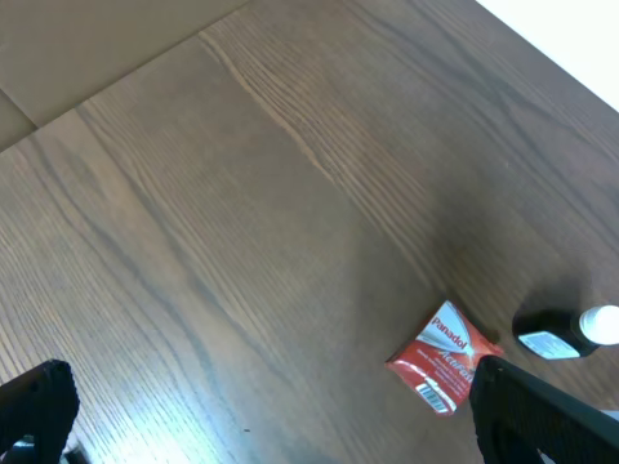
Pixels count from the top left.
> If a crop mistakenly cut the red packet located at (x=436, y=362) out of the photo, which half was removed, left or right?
right
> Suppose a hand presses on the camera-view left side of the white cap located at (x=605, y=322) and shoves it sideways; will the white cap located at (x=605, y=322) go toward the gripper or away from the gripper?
away from the gripper
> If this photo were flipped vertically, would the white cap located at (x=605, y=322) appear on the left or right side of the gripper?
right
